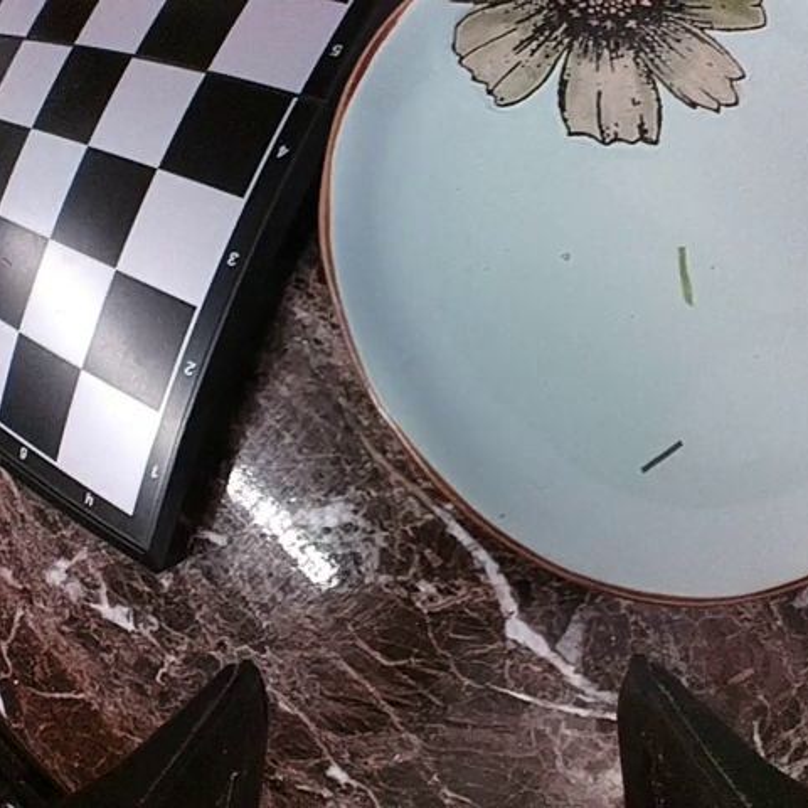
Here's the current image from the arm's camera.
### How far apart sideways are the gripper tips and the plate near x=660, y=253, and in what direction? (in meters) Round it.
right: 0.06 metres

### gripper to the painted flower: go left or go right?
right

### How far in the gripper's pointing direction does the painted flower lie beyond the fingertips? (in meters) Round it.
0.10 metres

### Report the distance the plate lies ahead of the fingertips along the gripper's heading. (in meters) Round it.
0.08 metres

